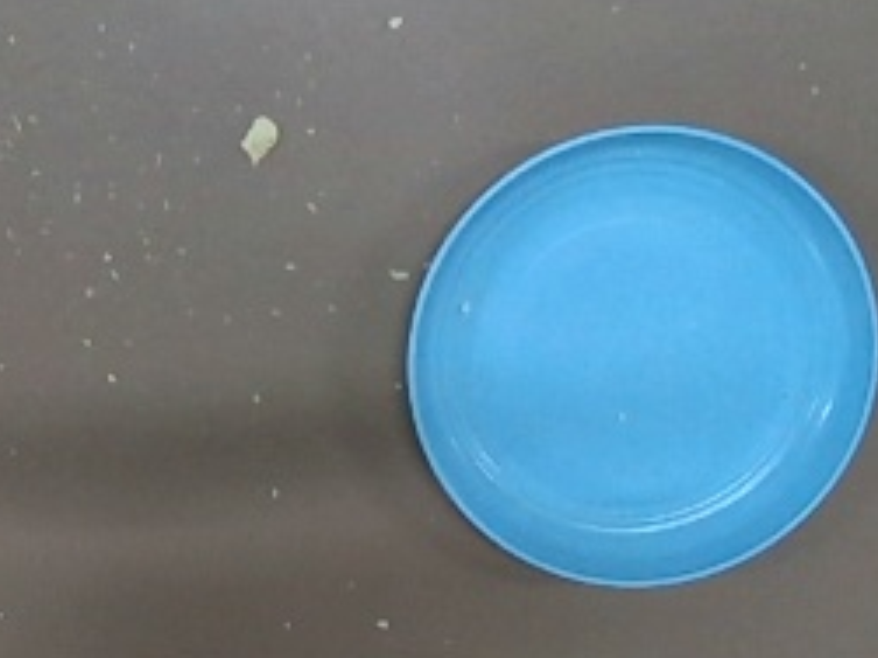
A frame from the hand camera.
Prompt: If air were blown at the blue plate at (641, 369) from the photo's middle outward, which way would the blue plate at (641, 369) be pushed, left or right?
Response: right

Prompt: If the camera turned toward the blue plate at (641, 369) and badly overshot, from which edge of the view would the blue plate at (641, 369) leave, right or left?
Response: left

